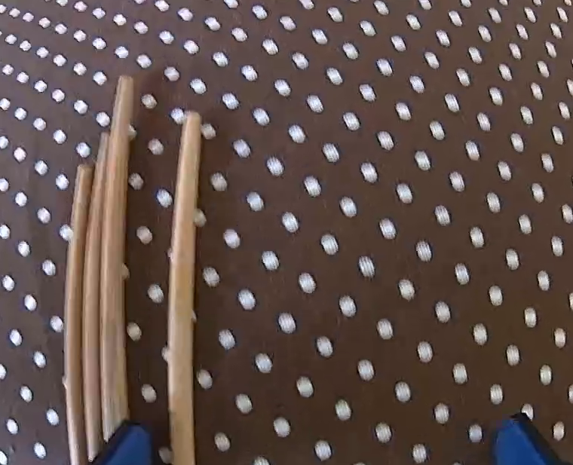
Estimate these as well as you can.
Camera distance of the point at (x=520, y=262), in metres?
0.107 m.
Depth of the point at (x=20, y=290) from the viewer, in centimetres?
11.1 cm.
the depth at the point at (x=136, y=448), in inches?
3.4 in.
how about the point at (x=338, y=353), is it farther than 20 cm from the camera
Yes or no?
No.
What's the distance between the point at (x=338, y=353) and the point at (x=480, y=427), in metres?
0.039 m.
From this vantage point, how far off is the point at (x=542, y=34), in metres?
0.129 m.
